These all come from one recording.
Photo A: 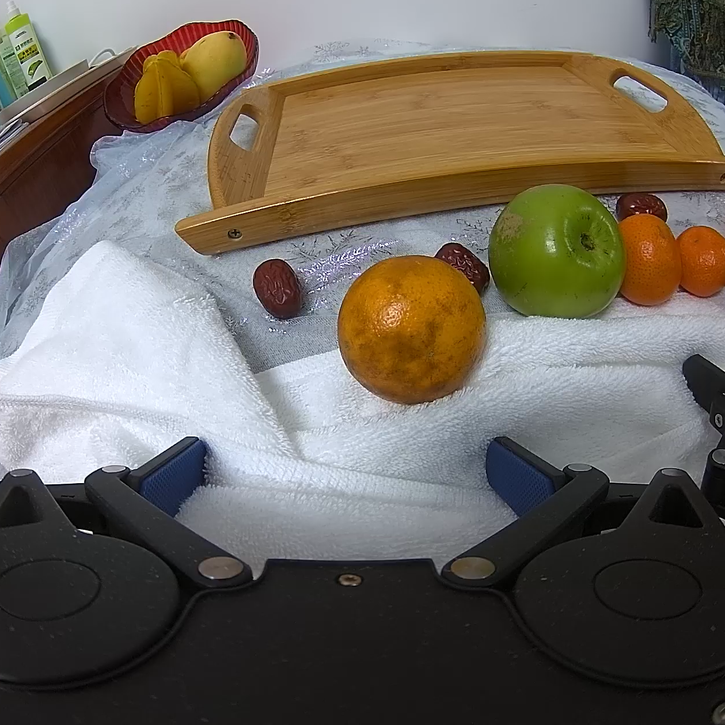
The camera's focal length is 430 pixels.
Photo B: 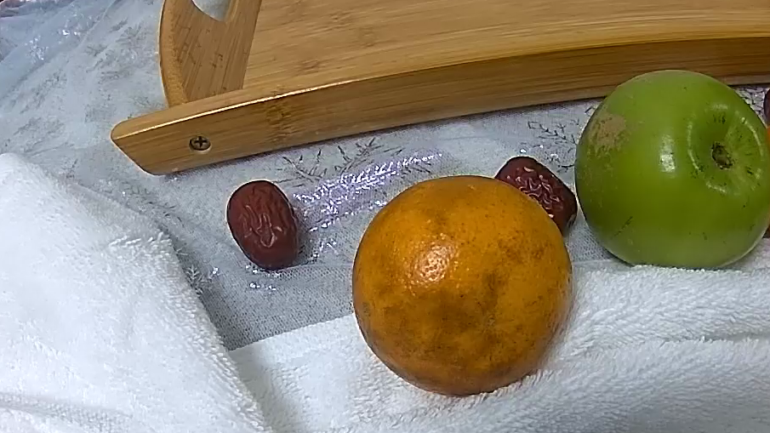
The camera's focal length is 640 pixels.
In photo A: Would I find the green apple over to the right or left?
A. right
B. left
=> A
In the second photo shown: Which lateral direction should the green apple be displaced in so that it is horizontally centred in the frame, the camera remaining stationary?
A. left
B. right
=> A
